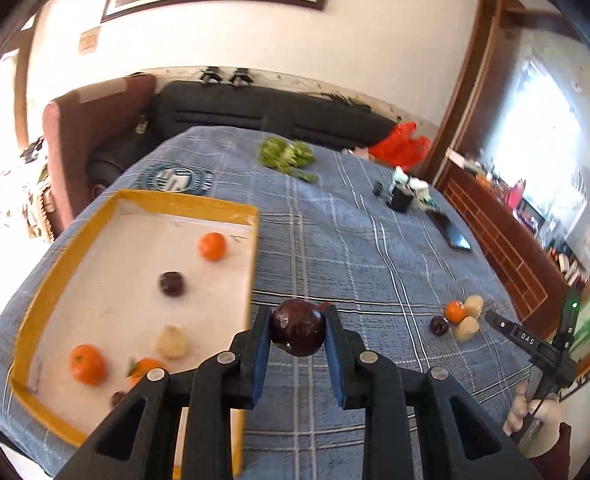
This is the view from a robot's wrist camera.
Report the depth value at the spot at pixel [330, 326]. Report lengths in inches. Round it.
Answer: 4 inches.
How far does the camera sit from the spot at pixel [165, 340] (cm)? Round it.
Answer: 17 centimetres.
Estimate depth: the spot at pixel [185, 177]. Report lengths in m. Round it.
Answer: 0.41 metres.
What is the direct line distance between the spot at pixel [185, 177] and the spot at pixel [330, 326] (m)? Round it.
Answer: 0.42 metres.
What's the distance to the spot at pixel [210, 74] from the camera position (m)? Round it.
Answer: 1.27 metres.
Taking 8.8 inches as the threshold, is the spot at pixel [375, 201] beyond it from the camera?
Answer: Yep.
